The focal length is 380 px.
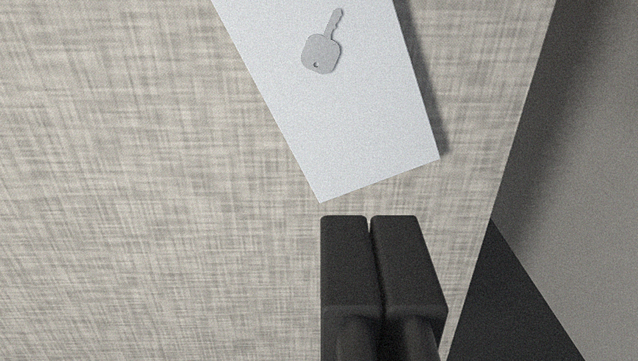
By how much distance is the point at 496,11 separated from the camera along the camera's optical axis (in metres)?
0.288

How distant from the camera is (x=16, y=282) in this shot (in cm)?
42.2

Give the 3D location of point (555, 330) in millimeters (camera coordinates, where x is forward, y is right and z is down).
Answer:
(1486, 914, 580)

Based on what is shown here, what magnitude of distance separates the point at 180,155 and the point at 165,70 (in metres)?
0.076

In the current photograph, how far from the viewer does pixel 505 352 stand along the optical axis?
1552 millimetres

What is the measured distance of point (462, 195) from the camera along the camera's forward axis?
14.78 inches

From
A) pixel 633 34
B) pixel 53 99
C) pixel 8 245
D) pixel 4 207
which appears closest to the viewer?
pixel 53 99

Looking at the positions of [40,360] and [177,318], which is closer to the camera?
[177,318]

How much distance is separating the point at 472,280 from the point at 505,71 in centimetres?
117.0

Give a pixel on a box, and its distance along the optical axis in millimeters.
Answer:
[344,104], 300 millimeters

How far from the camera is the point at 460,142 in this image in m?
0.345

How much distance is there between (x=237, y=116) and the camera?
12.86 inches

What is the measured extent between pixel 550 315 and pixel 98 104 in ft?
5.365

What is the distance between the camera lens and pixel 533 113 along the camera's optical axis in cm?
89.5

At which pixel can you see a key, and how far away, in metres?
(322, 48), 0.275 metres

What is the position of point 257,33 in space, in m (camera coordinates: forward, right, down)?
(0.271, -0.043, -0.104)

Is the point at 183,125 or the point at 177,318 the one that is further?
the point at 177,318

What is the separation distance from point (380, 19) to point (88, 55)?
22.3cm

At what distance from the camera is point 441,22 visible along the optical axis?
0.291 metres
